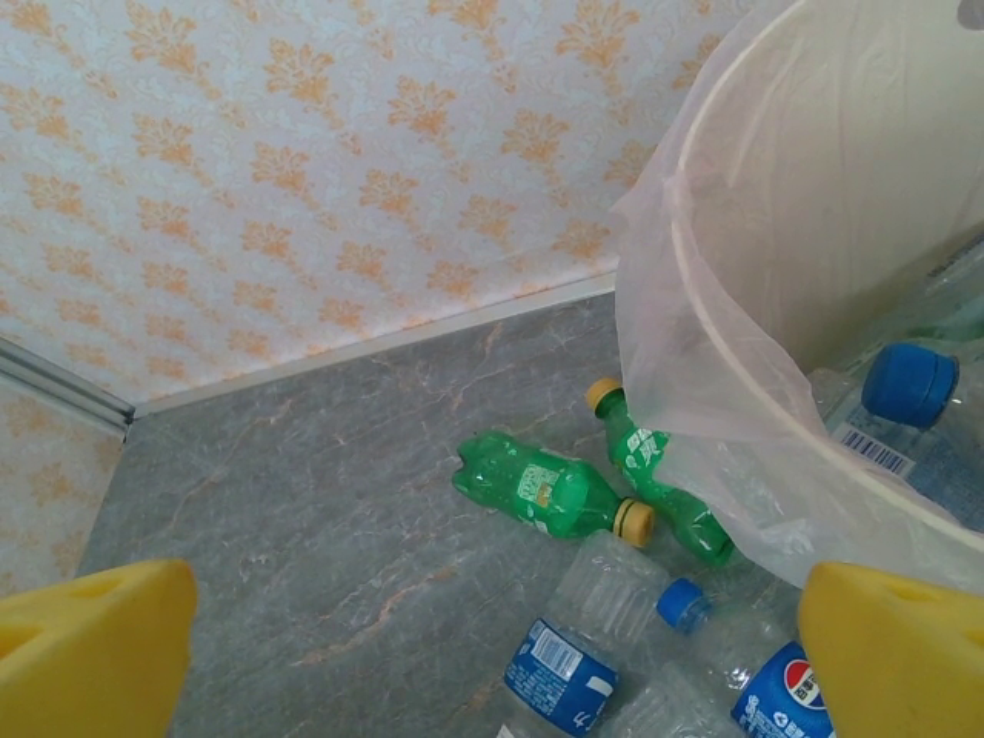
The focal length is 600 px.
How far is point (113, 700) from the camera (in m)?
0.075
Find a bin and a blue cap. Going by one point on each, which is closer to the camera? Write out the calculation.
Bin: pixel (815, 176), depth ~ 29.2 cm
Blue cap: pixel (910, 383), depth ~ 22.6 cm
Comparison: 22.6 < 29.2
Answer: blue cap
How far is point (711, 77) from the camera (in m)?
0.230
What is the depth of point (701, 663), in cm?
39.2
